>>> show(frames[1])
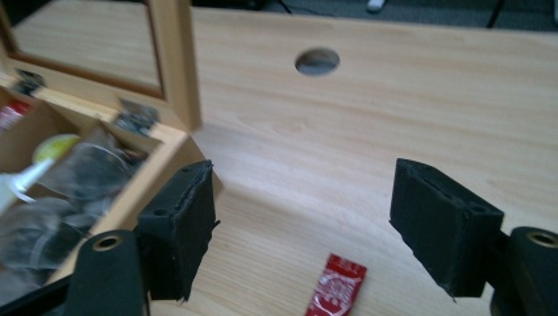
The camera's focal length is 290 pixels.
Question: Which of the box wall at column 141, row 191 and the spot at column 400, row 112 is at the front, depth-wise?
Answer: box wall at column 141, row 191

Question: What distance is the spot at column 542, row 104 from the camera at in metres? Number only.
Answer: 0.240

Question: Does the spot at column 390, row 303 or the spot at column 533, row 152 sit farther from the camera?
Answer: spot at column 533, row 152

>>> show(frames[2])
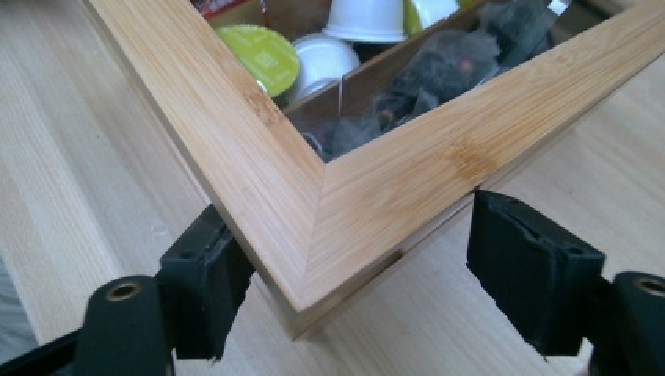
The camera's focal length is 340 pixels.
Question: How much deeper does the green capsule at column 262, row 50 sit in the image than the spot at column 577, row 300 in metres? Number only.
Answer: 0.101

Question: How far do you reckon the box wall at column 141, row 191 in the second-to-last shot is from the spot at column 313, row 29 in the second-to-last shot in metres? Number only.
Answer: 0.289

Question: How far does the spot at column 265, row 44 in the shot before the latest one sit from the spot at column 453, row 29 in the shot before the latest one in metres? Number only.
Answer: 0.215

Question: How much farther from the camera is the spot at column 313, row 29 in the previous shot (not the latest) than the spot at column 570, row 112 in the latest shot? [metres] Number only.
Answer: 0.248

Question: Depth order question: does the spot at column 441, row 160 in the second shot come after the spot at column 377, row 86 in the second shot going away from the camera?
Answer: nope

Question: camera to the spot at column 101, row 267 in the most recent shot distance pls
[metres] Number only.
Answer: 0.194

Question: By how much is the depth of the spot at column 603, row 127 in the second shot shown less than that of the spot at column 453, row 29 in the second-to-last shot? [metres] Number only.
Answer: 0.079

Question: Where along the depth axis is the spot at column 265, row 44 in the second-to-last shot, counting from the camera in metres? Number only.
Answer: 0.355

